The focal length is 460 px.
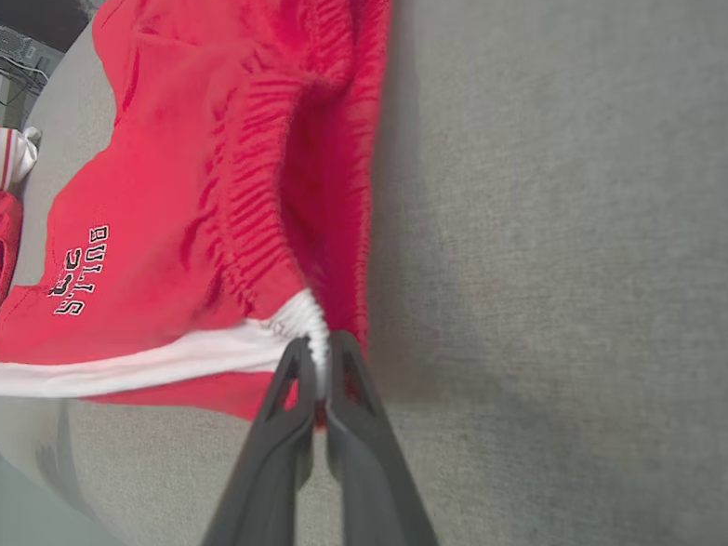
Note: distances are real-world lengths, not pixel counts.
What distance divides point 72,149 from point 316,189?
1.063ft

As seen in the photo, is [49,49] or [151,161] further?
[49,49]

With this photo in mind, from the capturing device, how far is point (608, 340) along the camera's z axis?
0.11 meters

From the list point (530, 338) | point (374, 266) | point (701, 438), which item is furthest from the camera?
point (374, 266)

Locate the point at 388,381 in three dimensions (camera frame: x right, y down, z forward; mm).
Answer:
(7, 34, 146)

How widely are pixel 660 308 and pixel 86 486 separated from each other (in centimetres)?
31.6

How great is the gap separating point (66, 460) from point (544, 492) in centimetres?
31.3

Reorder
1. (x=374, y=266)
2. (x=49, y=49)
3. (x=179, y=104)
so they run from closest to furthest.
(x=374, y=266)
(x=179, y=104)
(x=49, y=49)

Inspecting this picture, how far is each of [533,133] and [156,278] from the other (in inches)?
5.79

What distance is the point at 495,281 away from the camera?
131mm

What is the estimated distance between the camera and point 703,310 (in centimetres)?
10.4

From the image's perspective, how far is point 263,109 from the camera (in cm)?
14.8

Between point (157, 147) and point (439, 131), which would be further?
point (157, 147)

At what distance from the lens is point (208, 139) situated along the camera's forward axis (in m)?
0.17

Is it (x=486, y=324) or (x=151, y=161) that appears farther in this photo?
(x=151, y=161)

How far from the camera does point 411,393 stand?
0.14 meters

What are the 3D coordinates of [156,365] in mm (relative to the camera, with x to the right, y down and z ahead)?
(-80, 36, 170)

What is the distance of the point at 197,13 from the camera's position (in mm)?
198

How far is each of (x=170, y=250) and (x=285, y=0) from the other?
10.4 cm

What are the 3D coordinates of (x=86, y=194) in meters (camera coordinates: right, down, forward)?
(-0.170, -0.048, 0.266)

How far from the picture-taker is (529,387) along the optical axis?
0.401 ft

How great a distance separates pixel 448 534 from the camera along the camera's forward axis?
5.11 inches

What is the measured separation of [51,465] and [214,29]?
319mm
